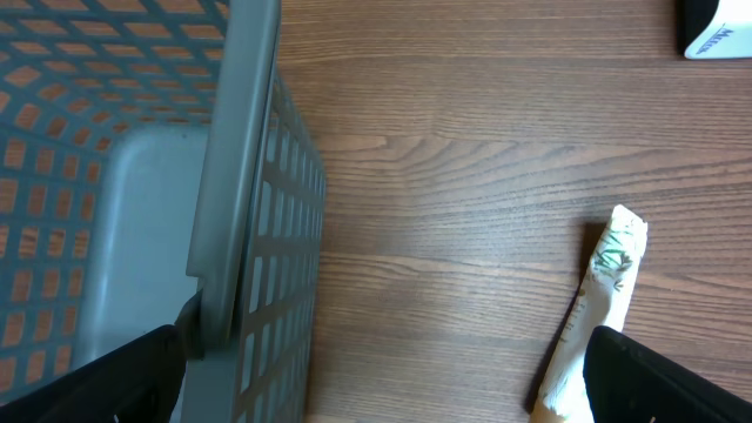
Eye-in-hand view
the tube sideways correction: Right 19.7 centimeters
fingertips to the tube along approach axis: 19.5 centimeters
